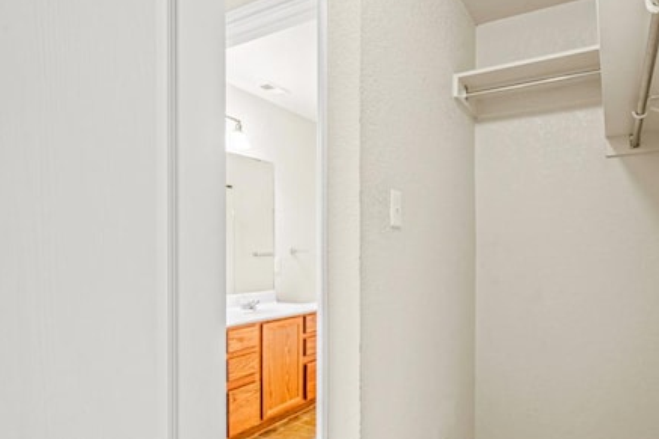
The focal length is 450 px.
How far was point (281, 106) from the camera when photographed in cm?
409

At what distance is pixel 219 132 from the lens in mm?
890

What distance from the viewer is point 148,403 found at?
0.73m

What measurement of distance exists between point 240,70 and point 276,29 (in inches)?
57.6

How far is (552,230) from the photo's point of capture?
226cm

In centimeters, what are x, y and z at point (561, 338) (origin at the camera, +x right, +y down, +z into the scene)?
(118, 61, 220)

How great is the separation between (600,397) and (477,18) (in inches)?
81.1

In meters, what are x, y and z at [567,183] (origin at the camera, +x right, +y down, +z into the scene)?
(1.20, -0.18, 2.24)

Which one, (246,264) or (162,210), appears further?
(246,264)

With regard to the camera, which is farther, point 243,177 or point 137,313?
point 243,177

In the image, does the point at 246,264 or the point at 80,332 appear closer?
the point at 80,332

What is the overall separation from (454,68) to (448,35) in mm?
154

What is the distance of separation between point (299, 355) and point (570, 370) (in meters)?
1.91

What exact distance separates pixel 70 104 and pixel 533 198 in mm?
2198

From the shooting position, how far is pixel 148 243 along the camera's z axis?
75cm

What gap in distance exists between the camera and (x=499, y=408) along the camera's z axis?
7.65 feet

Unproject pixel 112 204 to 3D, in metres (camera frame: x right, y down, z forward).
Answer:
(-0.33, -0.02, 0.70)

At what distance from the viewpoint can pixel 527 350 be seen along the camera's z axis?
7.48 feet

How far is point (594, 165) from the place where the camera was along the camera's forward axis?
2176mm

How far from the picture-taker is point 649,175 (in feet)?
6.75

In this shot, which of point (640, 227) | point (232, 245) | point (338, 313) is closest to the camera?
point (338, 313)

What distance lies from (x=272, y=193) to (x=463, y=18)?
7.27 ft

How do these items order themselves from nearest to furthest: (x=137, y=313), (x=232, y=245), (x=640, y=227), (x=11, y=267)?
(x=11, y=267)
(x=137, y=313)
(x=640, y=227)
(x=232, y=245)
